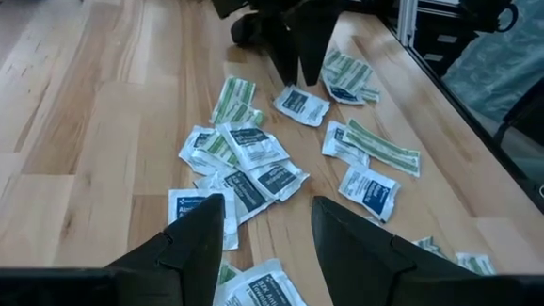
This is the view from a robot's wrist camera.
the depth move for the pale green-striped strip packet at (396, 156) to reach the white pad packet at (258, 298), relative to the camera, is closer
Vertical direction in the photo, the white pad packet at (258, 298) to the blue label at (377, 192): up.
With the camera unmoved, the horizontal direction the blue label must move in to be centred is left.
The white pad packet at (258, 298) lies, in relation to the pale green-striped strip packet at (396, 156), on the left side of it in the image.
